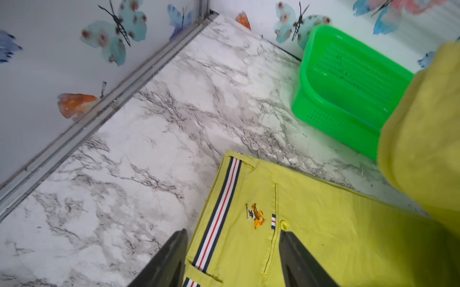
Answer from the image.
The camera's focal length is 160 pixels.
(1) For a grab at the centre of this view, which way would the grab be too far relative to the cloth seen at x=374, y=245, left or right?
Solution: Left
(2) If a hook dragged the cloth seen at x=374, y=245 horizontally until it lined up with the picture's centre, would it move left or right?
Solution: Left
